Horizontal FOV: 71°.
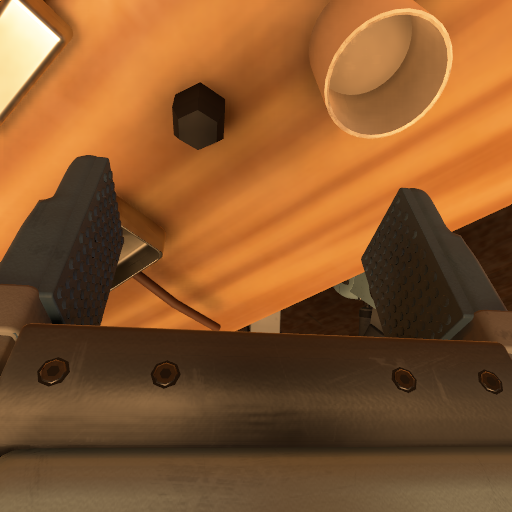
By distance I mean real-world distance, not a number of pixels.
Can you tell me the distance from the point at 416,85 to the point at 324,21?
60 millimetres

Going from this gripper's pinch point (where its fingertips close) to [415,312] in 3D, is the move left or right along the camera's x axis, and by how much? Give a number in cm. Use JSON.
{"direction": "right", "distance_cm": 4.9}

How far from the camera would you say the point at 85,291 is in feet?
0.311

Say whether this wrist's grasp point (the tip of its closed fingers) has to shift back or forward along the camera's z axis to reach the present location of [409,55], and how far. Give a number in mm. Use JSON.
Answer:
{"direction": "forward", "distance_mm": 77}

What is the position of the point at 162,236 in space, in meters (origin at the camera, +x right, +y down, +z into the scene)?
(-0.077, -0.016, 0.298)

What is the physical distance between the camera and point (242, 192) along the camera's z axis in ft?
0.929

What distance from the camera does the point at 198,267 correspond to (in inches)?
13.67

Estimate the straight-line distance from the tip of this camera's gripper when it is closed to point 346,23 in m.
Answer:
0.107

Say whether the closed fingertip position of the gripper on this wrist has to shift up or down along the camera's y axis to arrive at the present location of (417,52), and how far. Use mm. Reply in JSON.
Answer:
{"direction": "up", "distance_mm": 97}

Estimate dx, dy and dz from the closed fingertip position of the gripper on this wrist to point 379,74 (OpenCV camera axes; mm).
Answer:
(76, -95, 88)

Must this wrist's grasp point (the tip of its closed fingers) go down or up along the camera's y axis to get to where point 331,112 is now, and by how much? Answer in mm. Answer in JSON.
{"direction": "up", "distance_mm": 58}

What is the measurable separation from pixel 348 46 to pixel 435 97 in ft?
0.199

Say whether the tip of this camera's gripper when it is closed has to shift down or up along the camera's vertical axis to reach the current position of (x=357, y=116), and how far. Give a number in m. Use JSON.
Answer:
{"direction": "up", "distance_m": 0.066}

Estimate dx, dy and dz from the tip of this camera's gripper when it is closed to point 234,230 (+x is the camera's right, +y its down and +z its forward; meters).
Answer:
(-0.018, -0.007, 0.183)

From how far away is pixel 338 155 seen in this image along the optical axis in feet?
0.861

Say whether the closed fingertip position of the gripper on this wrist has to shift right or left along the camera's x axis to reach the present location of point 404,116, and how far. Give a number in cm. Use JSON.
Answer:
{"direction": "right", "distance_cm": 8.1}

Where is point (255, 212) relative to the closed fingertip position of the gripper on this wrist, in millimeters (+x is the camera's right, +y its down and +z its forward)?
(0, -21, 169)

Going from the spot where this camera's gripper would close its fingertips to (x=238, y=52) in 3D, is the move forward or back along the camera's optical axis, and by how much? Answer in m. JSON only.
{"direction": "forward", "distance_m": 0.078}

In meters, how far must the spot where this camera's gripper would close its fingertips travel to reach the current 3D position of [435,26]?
0.119

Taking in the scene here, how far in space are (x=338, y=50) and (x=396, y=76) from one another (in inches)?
2.86
